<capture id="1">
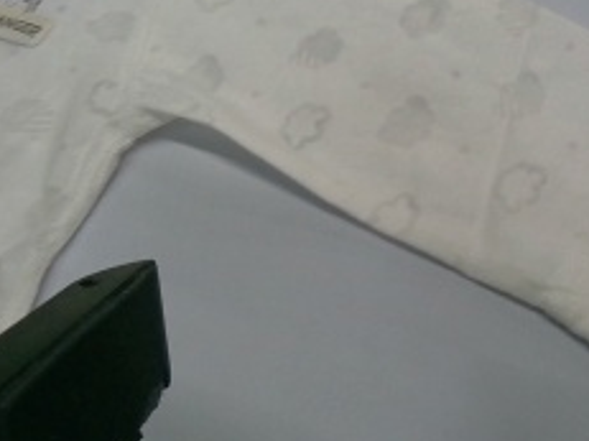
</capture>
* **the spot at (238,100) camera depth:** 18.9 centimetres
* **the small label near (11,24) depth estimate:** 22.2 centimetres
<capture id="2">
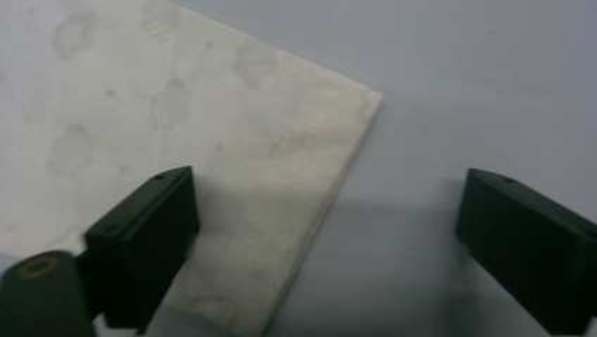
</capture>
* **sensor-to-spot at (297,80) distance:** 10.5 centimetres
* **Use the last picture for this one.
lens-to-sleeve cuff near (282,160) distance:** 10.1 centimetres
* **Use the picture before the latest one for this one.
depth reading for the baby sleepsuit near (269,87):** 18.9 centimetres
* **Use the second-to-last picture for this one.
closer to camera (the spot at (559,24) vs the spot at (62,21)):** the spot at (559,24)
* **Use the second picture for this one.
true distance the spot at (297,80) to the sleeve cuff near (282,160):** 2.8 centimetres
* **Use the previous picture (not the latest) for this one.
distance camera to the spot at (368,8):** 19.5 centimetres
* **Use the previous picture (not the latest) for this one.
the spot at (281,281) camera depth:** 16.1 centimetres
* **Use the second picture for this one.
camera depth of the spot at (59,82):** 10.7 centimetres
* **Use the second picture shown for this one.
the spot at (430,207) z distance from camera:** 10.0 centimetres
